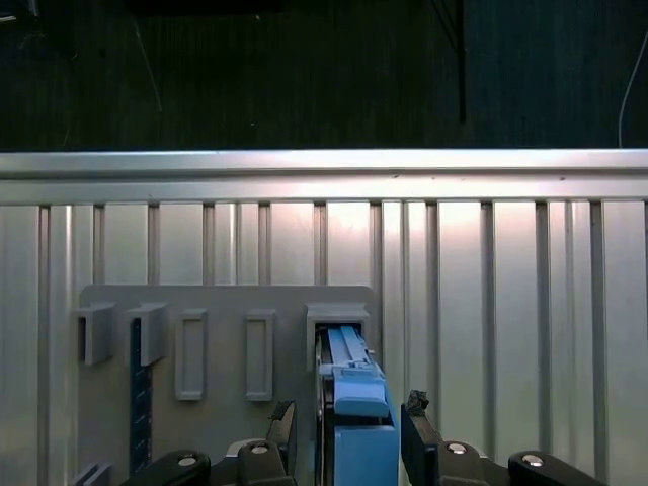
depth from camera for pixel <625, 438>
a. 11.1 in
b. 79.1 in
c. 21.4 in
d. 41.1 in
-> a
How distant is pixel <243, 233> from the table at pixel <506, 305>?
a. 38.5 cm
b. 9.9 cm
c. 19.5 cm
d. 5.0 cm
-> c
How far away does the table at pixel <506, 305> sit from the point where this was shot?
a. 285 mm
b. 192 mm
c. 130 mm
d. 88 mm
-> a
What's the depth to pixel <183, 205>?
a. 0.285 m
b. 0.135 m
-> a
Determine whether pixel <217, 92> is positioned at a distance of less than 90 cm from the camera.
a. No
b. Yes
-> a
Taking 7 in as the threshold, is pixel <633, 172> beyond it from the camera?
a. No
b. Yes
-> b
